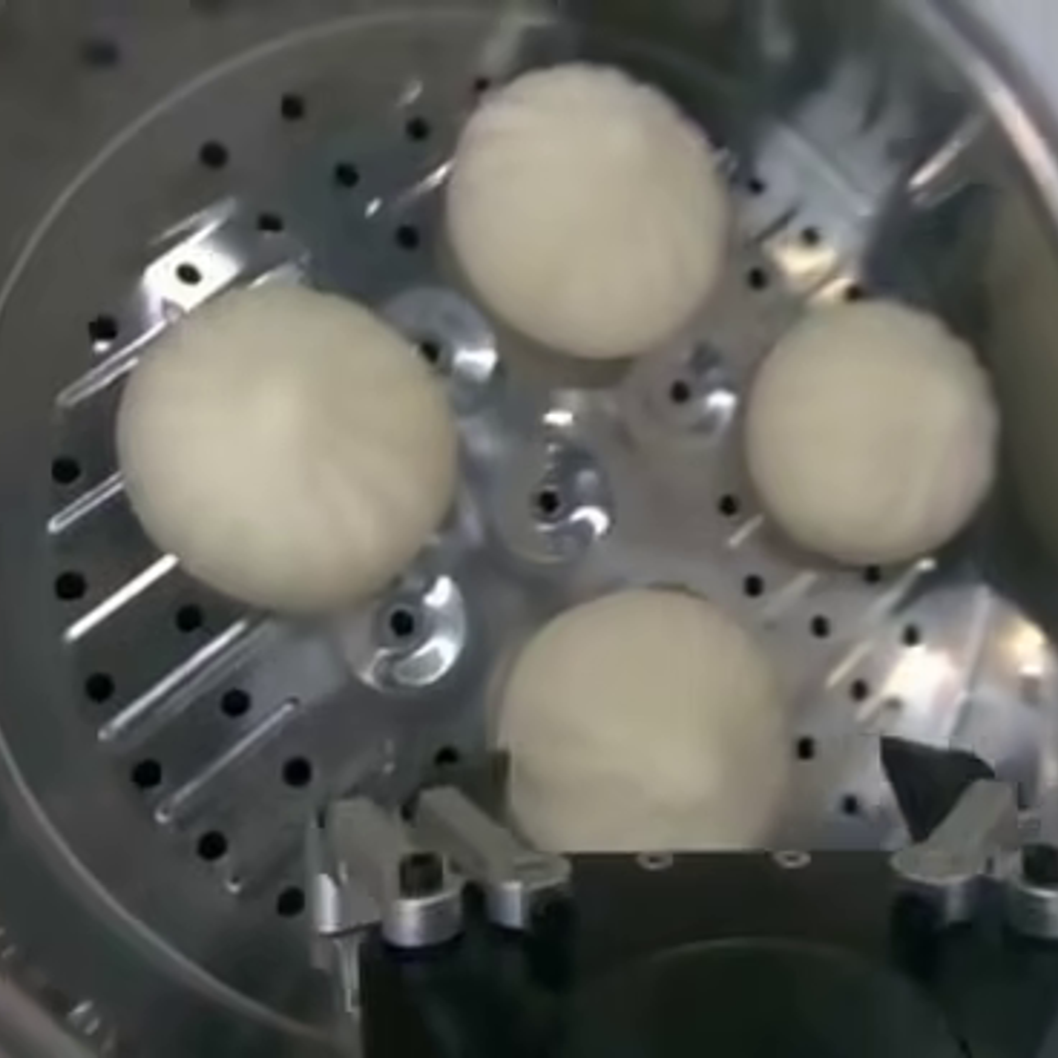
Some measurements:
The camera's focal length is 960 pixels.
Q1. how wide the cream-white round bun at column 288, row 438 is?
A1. 6.9 cm.

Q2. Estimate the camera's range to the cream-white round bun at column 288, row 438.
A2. 19.9 cm.

